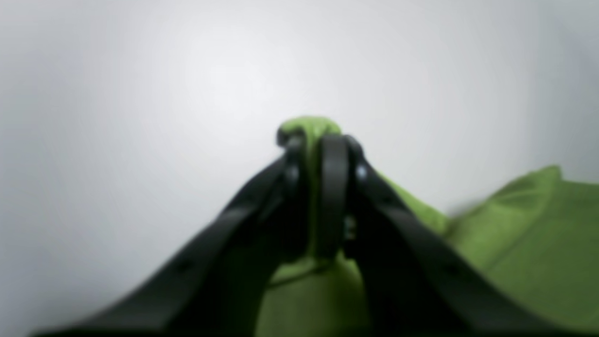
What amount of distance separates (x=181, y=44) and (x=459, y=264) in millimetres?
115

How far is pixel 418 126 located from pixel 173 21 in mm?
114

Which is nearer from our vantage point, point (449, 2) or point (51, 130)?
point (51, 130)

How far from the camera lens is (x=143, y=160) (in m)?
0.107

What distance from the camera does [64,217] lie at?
0.326 feet

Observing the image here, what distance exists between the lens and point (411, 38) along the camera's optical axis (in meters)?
0.142

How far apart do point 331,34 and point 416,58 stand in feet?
0.149

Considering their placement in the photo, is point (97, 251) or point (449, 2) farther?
point (449, 2)

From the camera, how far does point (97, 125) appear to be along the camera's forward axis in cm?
10.3

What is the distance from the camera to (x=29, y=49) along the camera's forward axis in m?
0.100

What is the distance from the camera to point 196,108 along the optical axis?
113 millimetres

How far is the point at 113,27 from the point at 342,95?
0.290 feet

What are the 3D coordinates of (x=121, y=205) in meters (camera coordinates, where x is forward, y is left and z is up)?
(0.104, 0.061, -0.013)

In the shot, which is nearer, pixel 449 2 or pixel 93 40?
pixel 93 40

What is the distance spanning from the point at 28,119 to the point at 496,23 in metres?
0.216

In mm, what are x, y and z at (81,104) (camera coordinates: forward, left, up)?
(103, 72, 21)

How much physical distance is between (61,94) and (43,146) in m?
0.018

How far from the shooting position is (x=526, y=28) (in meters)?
0.164

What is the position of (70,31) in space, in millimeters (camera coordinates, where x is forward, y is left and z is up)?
(103, 76, 46)

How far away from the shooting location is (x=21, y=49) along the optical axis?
0.099 m

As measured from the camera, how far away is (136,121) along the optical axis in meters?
0.107
